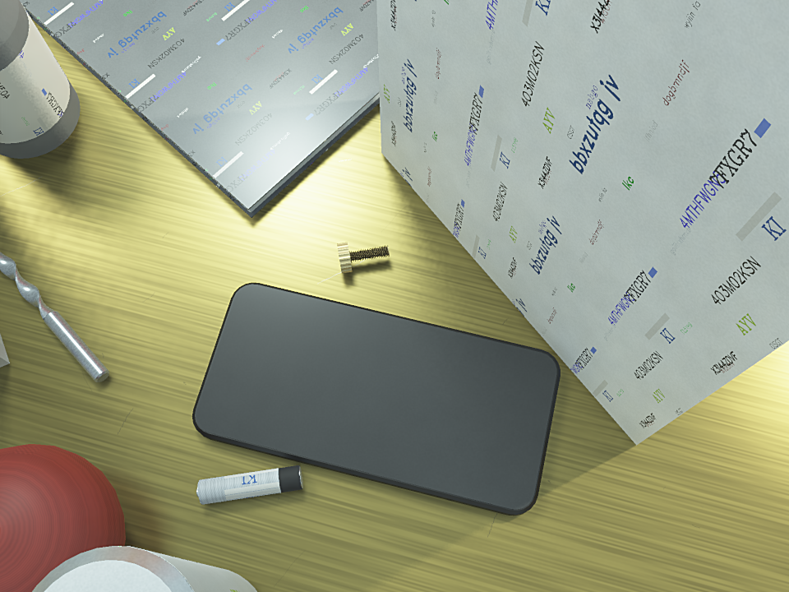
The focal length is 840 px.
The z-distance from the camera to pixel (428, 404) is thirty-seven centimetres.
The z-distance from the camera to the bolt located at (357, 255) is forty centimetres.
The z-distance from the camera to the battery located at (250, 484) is thirty-six centimetres.
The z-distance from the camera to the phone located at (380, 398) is thirty-seven centimetres.
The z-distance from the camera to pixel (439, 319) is forty centimetres.
